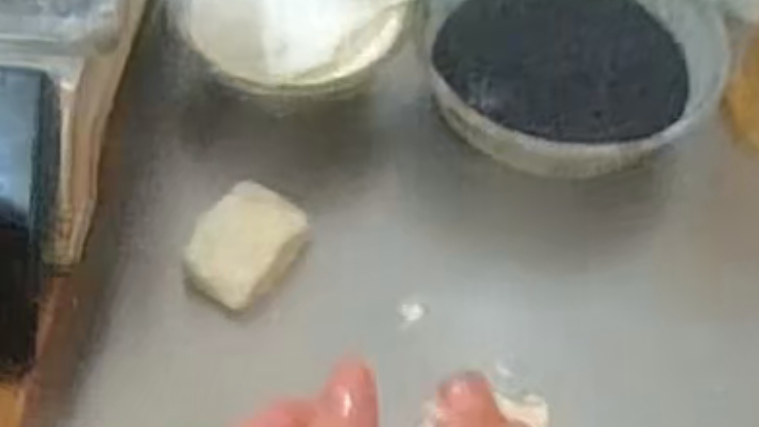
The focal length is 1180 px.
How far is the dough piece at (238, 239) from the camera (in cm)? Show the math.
Endpoints: (280, 194), (204, 297)
True span ≈ 7.6 cm
Span in pixels = √((280 - 204)² + (297 - 194)²) = 128 px
Depth = focal length × true span / span in pixels = 1180 × 7.6 / 128 = 70.1 cm
